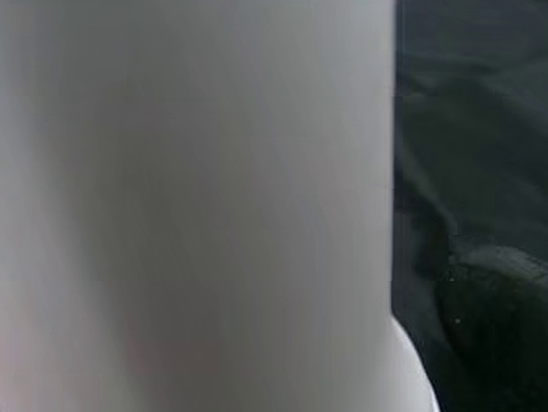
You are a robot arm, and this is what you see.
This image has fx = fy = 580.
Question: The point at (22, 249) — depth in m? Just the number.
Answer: 0.052

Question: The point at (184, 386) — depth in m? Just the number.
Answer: 0.058

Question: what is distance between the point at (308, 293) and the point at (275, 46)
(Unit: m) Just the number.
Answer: 0.025

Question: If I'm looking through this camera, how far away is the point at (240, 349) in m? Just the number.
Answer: 0.058

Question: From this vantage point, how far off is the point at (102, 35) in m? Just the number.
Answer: 0.044

